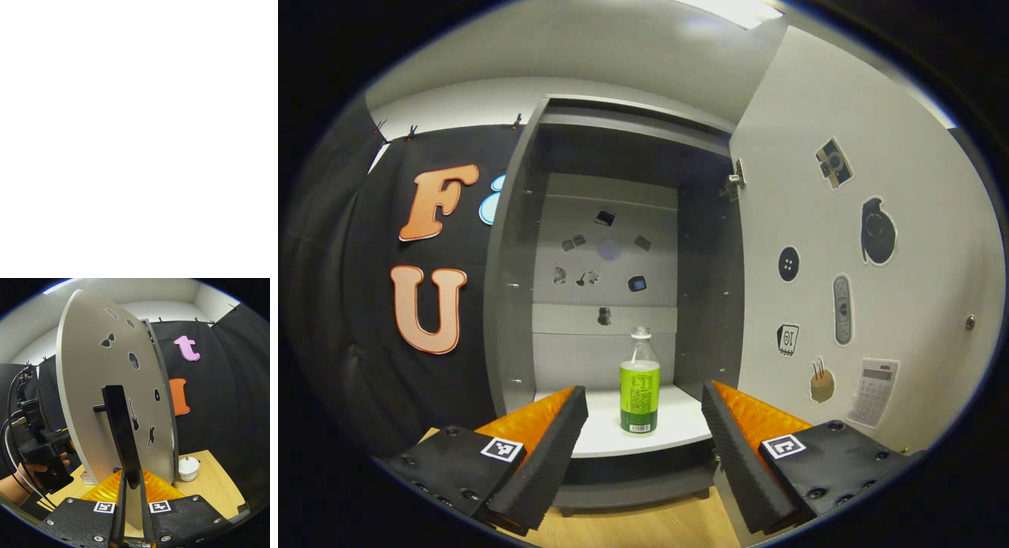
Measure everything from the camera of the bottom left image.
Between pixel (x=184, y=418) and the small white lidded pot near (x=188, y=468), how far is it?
0.469 metres

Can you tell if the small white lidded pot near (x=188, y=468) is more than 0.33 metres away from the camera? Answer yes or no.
yes

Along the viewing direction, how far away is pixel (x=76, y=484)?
0.652 metres

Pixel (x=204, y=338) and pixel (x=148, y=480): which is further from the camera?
pixel (x=204, y=338)

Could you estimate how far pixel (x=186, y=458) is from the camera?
0.586 metres

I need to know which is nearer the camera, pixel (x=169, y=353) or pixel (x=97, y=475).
pixel (x=97, y=475)

